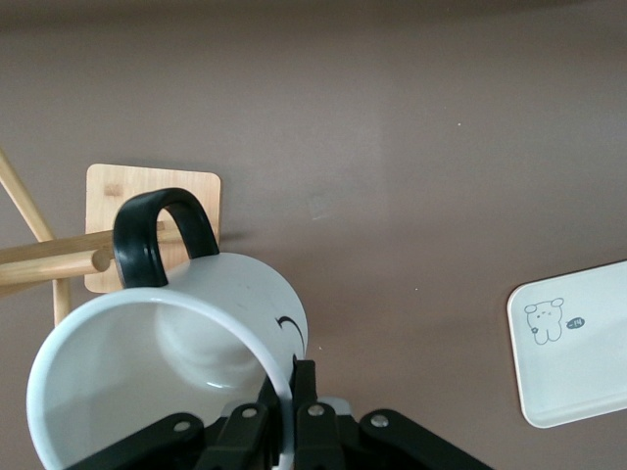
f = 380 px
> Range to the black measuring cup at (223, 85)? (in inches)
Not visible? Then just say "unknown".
unknown
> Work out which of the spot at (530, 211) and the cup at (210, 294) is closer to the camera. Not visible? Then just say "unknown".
The cup at (210, 294)
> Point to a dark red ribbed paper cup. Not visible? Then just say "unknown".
unknown
